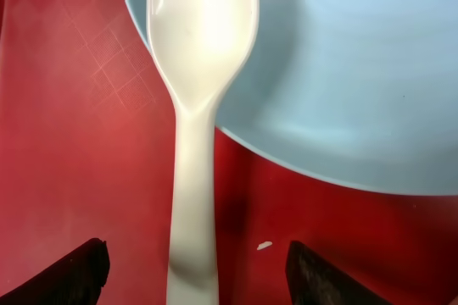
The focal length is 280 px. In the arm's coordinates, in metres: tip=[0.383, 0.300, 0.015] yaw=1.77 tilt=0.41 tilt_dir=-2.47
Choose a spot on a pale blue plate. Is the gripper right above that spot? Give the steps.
Pale blue plate: at (349, 85)
Going straight down, the gripper lands at: (193, 252)
Offset right in the image ≈ 0.054 m
Offset up in the image ≈ 0.060 m
Image right, in the arm's axes = (cos(yaw), sin(yaw)) = (cos(1.77), sin(1.77)) = (-0.198, 0.980)
Image up, in the arm's axes = (-sin(yaw), cos(yaw)) = (-0.980, -0.198)
Move = offset right × image right + offset up × image up = 0.054 × (-0.198, 0.980) + 0.060 × (-0.980, -0.198) = (-0.069, 0.041) m
Target = tip + move = (0.383, 0.300) + (-0.069, 0.041) = (0.314, 0.341) m
Length of the move = √((-0.069)² + 0.041²) = 0.080 m
Lined up (within 0.02 m)? 0.080 ≥ 0.02, so no
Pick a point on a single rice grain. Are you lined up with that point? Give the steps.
Single rice grain: at (264, 246)
Going straight down, the gripper lands at: (193, 252)
Offset right in the image ≈ 0.026 m
Offset up in the image ≈ -0.004 m
Image right, in the arm's axes = (cos(yaw), sin(yaw)) = (cos(1.77), sin(1.77)) = (-0.198, 0.980)
Image up, in the arm's axes = (-sin(yaw), cos(yaw)) = (-0.980, -0.198)
Move = offset right × image right + offset up × image up = 0.026 × (-0.198, 0.980) + (-0.004) × (-0.980, -0.198) = (-0.001, 0.026) m
Target = tip + move = (0.383, 0.300) + (-0.001, 0.026) = (0.382, 0.326) m
Length of the move = √((-0.001)² + 0.026²) = 0.026 m
Lined up (within 0.02 m)? 0.026 ≥ 0.02, so no
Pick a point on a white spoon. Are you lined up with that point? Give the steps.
White spoon: at (197, 127)
Going straight down, the gripper lands at: (193, 252)
Offset right in the image ≈ 0.002 m
Offset up in the image ≈ 0.044 m
Image right, in the arm's axes = (cos(yaw), sin(yaw)) = (cos(1.77), sin(1.77)) = (-0.198, 0.980)
Image up, in the arm's axes = (-sin(yaw), cos(yaw)) = (-0.980, -0.198)
Move = offset right × image right + offset up × image up = 0.002 × (-0.198, 0.980) + 0.044 × (-0.980, -0.198) = (-0.044, -0.007) m
Target = tip + move = (0.383, 0.300) + (-0.044, -0.007) = (0.339, 0.293) m
Length of the move = √((-0.044)² + (-0.007)²) = 0.045 m
Lined up (within 0.02 m)? 0.045 ≥ 0.02, so no
